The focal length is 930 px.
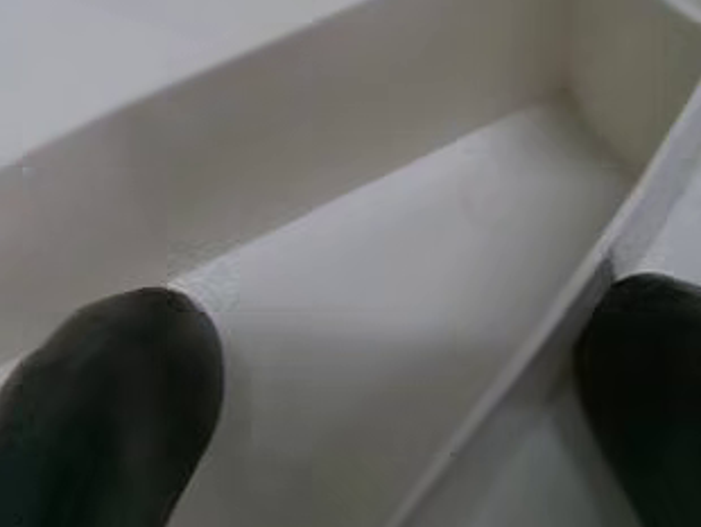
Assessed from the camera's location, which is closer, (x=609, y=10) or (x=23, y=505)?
(x=23, y=505)

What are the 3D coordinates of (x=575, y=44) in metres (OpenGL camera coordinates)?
(0.026, 0.026, -0.109)

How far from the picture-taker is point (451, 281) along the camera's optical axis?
111 millimetres

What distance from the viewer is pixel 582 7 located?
104 millimetres

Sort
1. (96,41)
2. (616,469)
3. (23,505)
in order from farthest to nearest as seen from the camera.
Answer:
(96,41) > (616,469) > (23,505)

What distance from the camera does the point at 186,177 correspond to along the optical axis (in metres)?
0.106

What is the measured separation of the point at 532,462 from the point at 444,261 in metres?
0.026

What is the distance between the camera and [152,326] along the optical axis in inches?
3.77

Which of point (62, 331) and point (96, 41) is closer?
point (62, 331)

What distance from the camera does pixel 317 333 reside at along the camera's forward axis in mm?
111

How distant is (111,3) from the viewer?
127 mm

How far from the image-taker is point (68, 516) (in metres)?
0.065

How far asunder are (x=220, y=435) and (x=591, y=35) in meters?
0.062

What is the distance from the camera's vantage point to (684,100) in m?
0.098

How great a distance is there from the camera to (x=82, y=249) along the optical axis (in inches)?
4.61

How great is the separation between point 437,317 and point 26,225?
2.03 inches

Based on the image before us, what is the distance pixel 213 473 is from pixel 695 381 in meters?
0.054

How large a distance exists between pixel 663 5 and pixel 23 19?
8.5 cm

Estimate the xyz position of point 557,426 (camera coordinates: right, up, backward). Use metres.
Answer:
(0.023, -0.018, -0.103)

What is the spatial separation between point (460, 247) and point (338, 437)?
0.027 meters

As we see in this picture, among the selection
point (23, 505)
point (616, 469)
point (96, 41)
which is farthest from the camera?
point (96, 41)

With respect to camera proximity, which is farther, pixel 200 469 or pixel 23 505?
pixel 200 469

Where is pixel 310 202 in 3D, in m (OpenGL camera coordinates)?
(-0.005, 0.008, -0.116)
